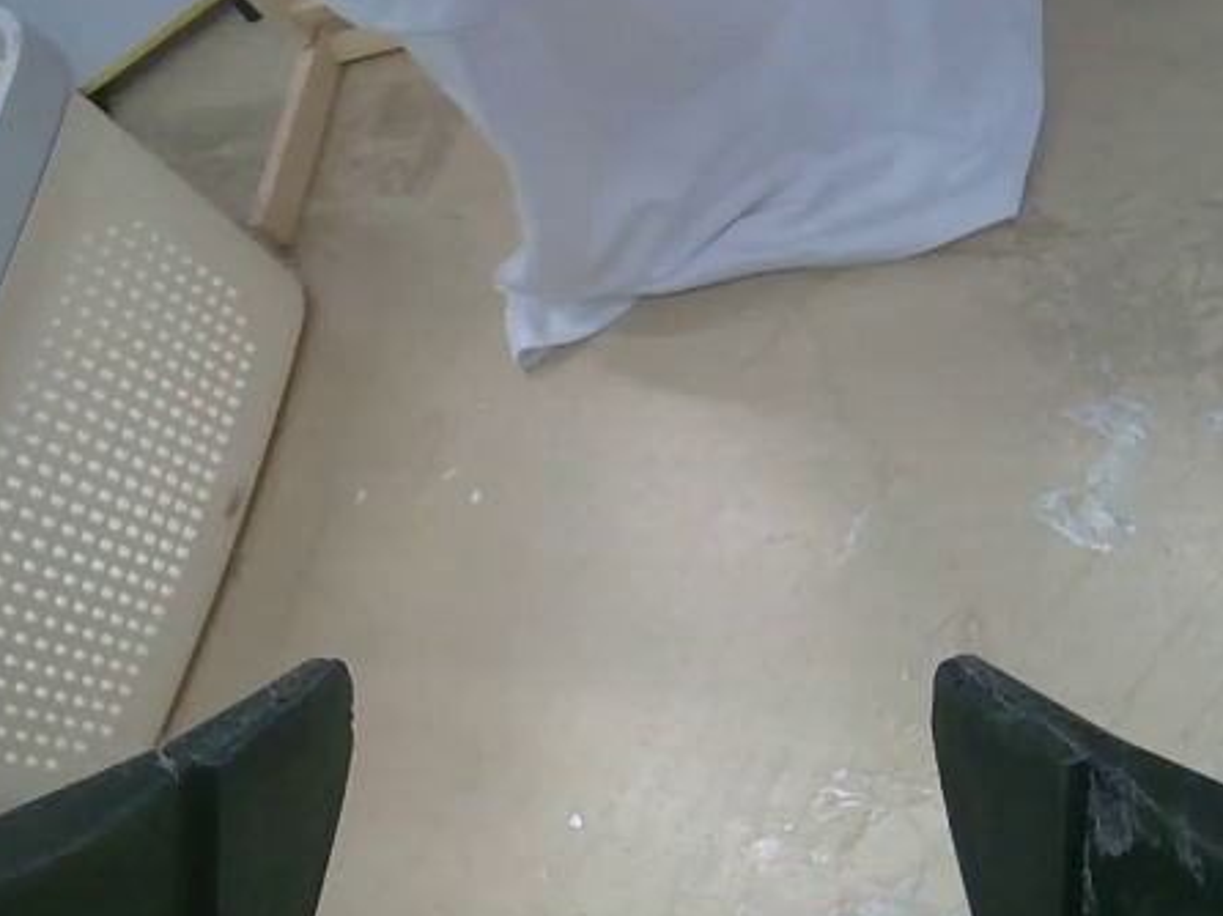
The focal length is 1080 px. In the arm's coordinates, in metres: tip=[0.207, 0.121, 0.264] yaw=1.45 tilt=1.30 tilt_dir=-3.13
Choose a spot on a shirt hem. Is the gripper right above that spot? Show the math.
Shirt hem: pixel (714, 111)
Going straight down, the gripper lands at: (977, 859)
Offset right in the picture ≈ -0.057 m
Offset up in the picture ≈ 0.288 m
Picture right, in the arm's axes = (cos(yaw), sin(yaw)) = (cos(1.45), sin(1.45)) = (0.121, 0.993)
Picture up, in the arm's axes = (-sin(yaw), cos(yaw)) = (-0.993, 0.121)
Move = offset right × picture right + offset up × picture up = -0.057 × (0.121, 0.993) + 0.288 × (-0.993, 0.121) = (-0.293, -0.022) m
New position = tip + move = (0.207, 0.121) + (-0.293, -0.022) = (-0.086, 0.099) m
Distance to move = √((-0.293)² + (-0.022)²) = 0.294 m
Lined up (within 0.02 m)? 0.294 ≥ 0.02, so no
